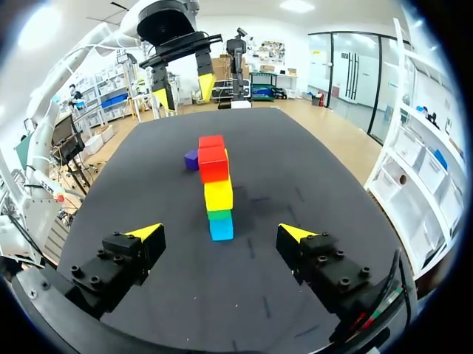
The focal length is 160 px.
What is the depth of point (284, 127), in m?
0.507
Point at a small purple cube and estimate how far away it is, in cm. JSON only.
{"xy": [191, 158], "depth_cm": 32.5}
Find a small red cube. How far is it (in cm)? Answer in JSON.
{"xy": [212, 158], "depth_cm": 16.3}
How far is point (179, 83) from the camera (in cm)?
343.1
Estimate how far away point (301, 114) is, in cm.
286.6
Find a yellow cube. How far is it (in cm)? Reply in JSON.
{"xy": [217, 192], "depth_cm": 16.5}
